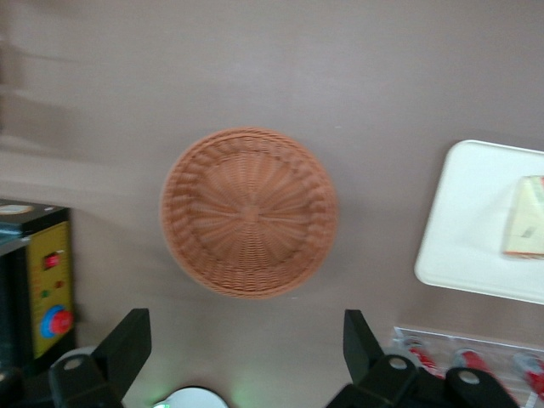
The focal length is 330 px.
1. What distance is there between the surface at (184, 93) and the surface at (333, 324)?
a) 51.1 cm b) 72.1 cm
a)
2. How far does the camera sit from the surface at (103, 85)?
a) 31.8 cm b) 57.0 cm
b)
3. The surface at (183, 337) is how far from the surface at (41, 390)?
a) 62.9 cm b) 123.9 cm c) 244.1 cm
a)
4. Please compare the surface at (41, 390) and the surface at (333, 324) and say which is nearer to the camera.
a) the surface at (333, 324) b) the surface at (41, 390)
b)
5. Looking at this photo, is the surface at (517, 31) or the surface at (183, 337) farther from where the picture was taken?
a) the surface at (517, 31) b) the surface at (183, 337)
b)
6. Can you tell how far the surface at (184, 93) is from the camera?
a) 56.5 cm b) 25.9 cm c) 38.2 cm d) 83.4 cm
a)
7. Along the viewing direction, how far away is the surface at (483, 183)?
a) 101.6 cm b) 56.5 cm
b)
